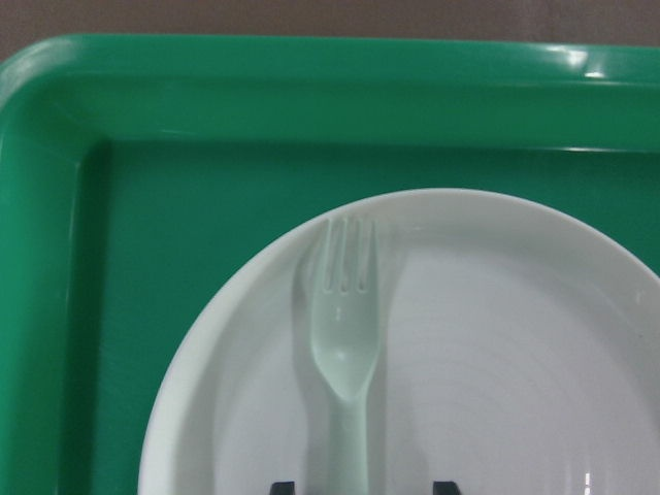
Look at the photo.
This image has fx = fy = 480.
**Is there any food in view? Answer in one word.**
No

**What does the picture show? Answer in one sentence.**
A pale plastic fork lies on a round white plate, which sits in a green tray.

**Give me the range from the camera to the green tray at (206,102). Report lengths in inches.**
approximately 6.2 in

